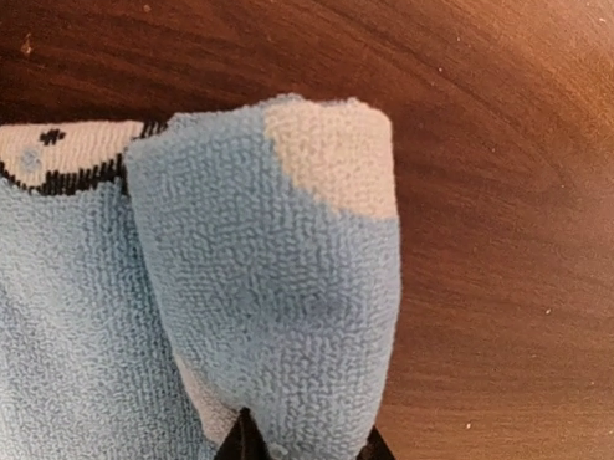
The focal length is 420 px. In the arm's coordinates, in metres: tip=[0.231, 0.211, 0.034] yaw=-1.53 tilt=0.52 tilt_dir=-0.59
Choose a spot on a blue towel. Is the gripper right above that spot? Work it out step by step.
Blue towel: at (157, 281)
Where the gripper would land: (303, 430)
Error right in the picture ≈ -0.031 m
Error up in the picture ≈ 0.038 m
Picture right, in the arm's axes = (cos(yaw), sin(yaw)) = (cos(-1.53), sin(-1.53)) = (0.041, -0.999)
Picture up, in the arm's axes = (-sin(yaw), cos(yaw)) = (0.999, 0.041)
Move = error right · picture right + error up · picture up = -0.031 · (0.041, -0.999) + 0.038 · (0.999, 0.041) = (0.037, 0.033) m
New position = tip + move = (0.231, 0.211) + (0.037, 0.033) = (0.268, 0.244) m
Length of the move = √(0.037² + 0.033²) = 0.050 m
Lined up (within 0.02 m)? 0.050 ≥ 0.02, so no
